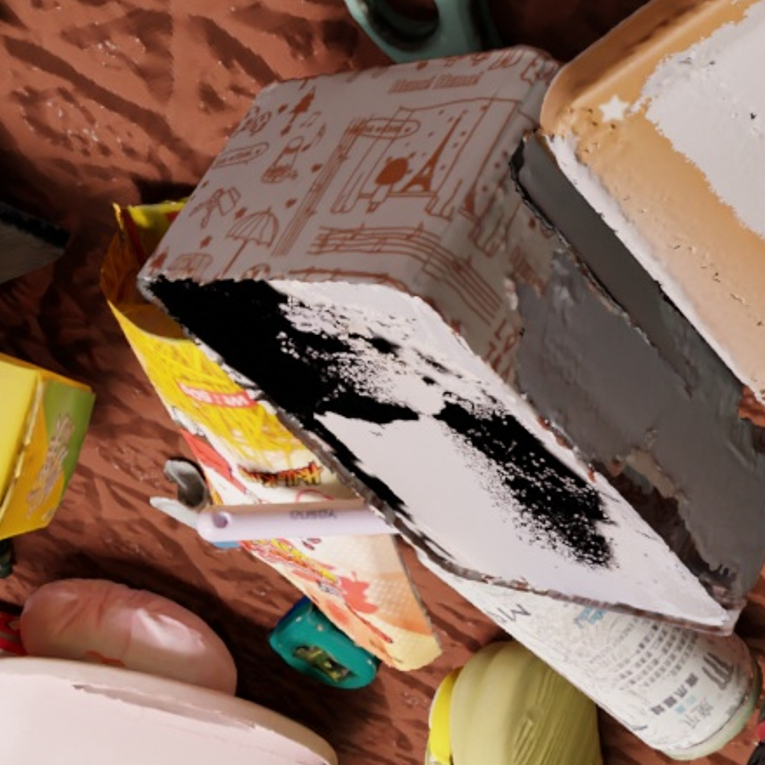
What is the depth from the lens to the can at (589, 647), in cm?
63.7
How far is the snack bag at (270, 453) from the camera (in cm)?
62.6
